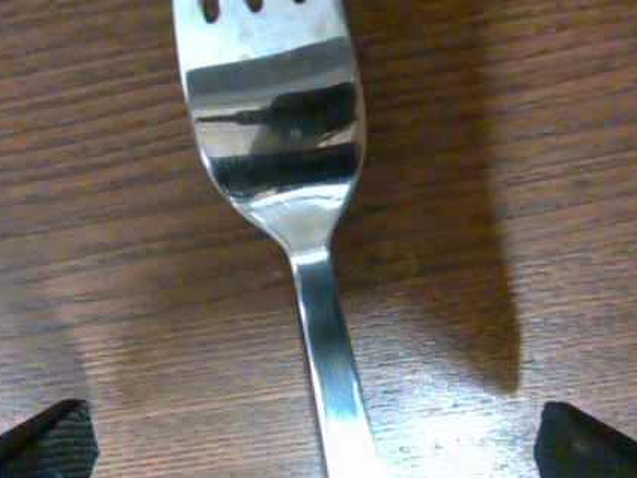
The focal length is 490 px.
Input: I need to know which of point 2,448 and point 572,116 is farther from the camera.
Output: Point 572,116.
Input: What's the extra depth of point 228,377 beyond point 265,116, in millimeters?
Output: 28mm.
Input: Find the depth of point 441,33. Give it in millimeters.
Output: Roughly 88mm.
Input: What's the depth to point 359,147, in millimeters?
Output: Somewhere near 77mm.
